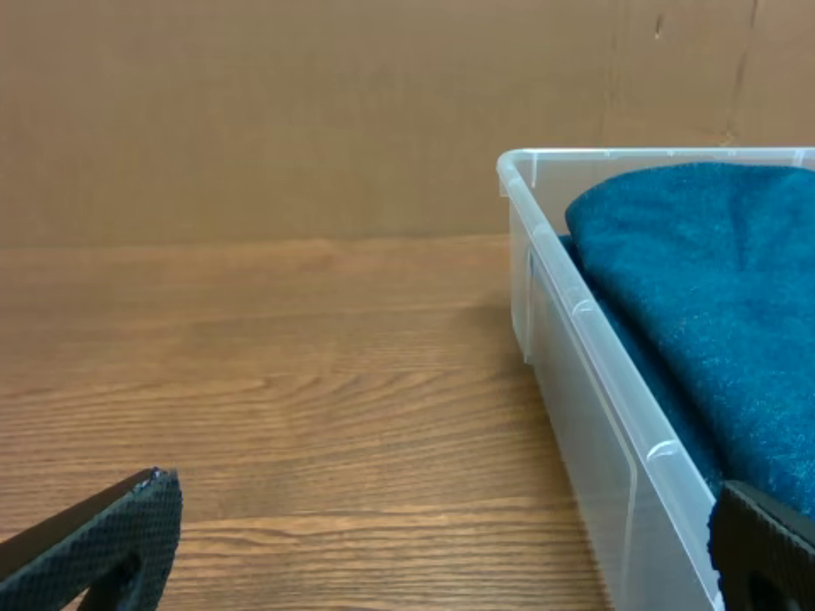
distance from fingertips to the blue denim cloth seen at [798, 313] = 0.22 m.
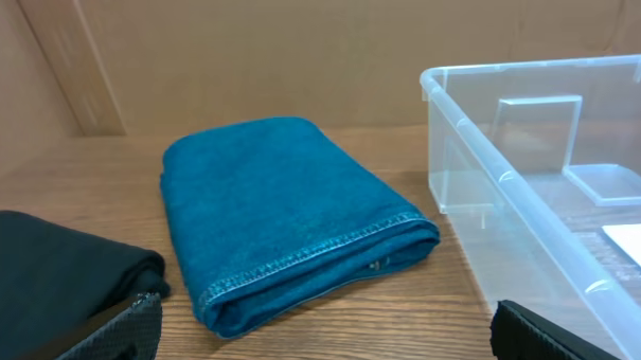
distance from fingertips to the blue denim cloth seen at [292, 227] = 0.20 m.
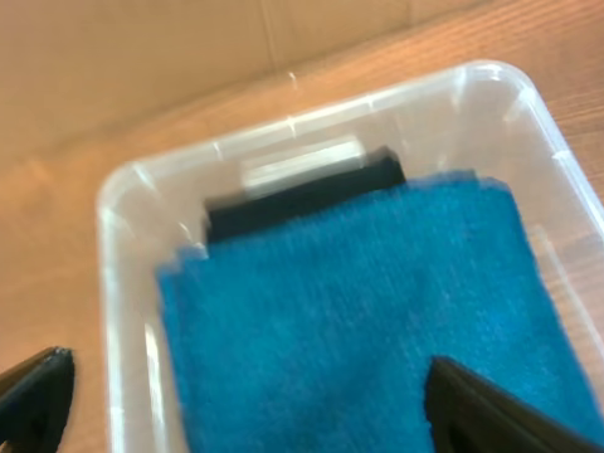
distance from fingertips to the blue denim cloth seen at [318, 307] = 0.13 m.
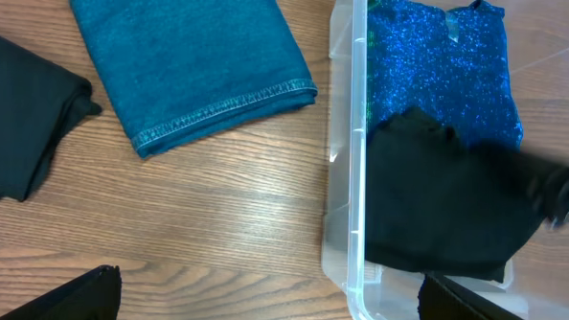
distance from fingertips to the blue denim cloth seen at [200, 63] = 0.28 m.
